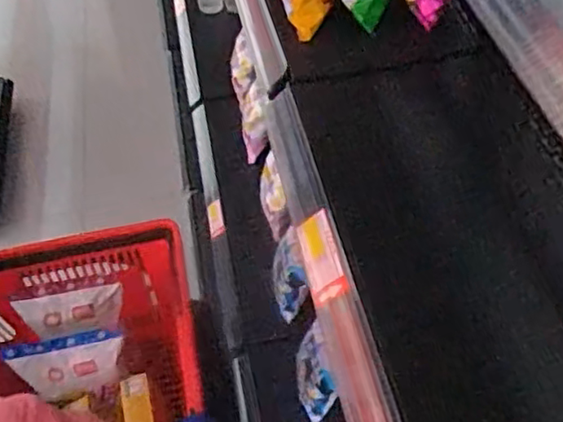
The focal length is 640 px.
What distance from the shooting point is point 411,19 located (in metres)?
0.76

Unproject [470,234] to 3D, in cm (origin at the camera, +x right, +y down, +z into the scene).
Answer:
(25.6, 3.1, 86.9)

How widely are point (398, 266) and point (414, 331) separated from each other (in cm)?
9.7

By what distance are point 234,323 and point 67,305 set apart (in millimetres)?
335

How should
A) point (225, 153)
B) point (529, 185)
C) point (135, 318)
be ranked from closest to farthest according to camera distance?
1. point (529, 185)
2. point (135, 318)
3. point (225, 153)

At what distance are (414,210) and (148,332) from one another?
0.49 meters

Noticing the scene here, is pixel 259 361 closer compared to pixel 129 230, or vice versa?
pixel 129 230

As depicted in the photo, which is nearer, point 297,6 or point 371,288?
point 297,6

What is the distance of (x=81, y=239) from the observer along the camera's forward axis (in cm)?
93.7

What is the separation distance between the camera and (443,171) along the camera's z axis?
870 millimetres

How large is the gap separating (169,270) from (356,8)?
0.49 meters

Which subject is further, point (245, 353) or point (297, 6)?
point (245, 353)

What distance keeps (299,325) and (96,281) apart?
1.241 ft

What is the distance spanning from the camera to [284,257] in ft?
3.65

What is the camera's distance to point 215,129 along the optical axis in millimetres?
1621

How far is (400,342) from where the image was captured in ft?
3.04

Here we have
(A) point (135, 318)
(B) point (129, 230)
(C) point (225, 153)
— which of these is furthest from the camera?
(C) point (225, 153)

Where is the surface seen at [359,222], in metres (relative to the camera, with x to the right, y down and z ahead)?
(0.115, 0.017, 0.941)

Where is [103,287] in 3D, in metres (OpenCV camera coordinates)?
(-0.263, 0.114, 0.940)

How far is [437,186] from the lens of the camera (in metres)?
0.88

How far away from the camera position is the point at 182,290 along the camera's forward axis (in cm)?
103.1

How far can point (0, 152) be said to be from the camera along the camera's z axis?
187.6 cm

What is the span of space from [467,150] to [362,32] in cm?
21.1
